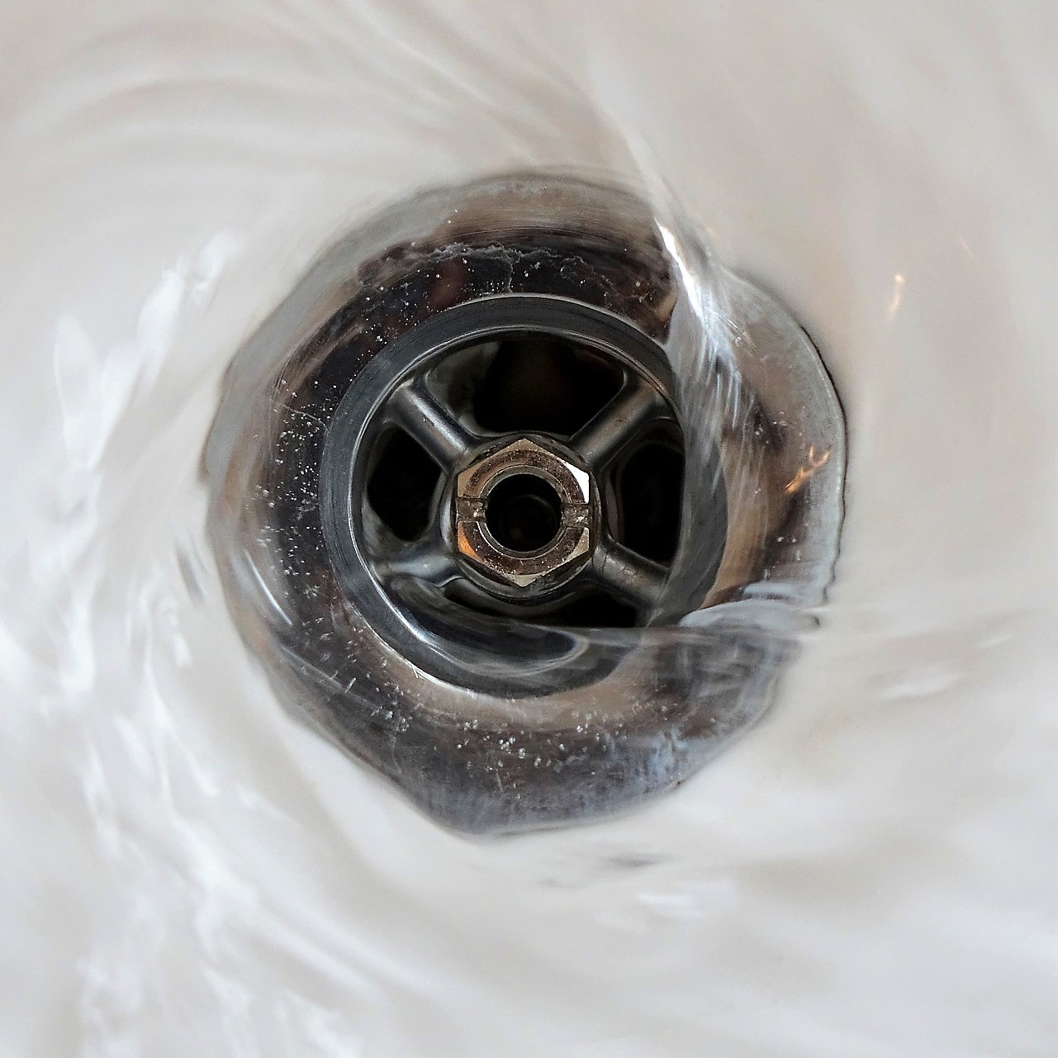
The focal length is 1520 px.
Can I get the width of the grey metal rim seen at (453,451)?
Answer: about 1.6 inches
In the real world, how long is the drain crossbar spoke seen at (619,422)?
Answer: about 0.4 inches
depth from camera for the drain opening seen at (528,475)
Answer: about 6.2 inches
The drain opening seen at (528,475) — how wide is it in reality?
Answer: about 1.5 inches
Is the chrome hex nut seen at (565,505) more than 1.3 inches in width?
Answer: no
